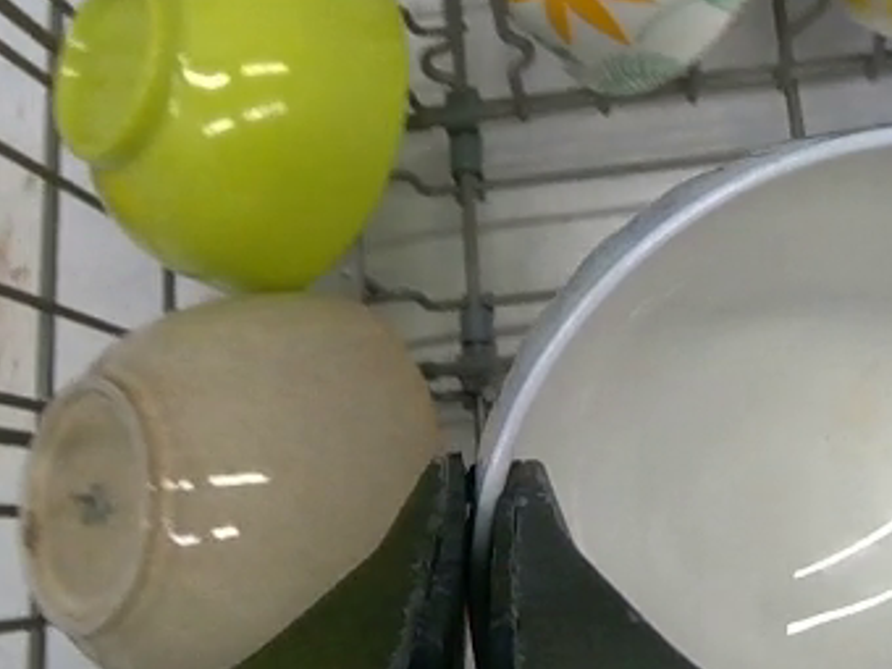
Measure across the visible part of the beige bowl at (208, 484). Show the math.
Physical size ≈ 10.5 cm
Opposite edges: (47, 620), (387, 323)
Size in the image = √((387 − 47)² + (620 − 323)²) = 451 px
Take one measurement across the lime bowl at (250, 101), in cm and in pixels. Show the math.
Physical size ≈ 9.5 cm
Opposite edges: (53, 110), (405, 110)
Size in the image = 405 − 53 = 352 px
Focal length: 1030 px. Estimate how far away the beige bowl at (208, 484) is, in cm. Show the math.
Distance = focal length × physical size ÷ size in the image = 1030 × 10.5 ÷ 451 = 24.0 cm
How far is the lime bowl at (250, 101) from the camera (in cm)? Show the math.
Distance = focal length × physical size ÷ size in the image = 1030 × 9.5 ÷ 352 = 27.8 cm
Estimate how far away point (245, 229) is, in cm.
26.4
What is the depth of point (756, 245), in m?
0.161
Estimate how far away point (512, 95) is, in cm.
32.2
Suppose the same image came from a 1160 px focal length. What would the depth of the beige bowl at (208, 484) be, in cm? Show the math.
Distance = focal length × physical size ÷ size in the image = 1160 × 10.5 ÷ 451 = 27.0 cm
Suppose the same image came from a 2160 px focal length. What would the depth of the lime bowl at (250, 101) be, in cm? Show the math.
Distance = focal length × physical size ÷ size in the image = 2160 × 9.5 ÷ 352 = 58.3 cm
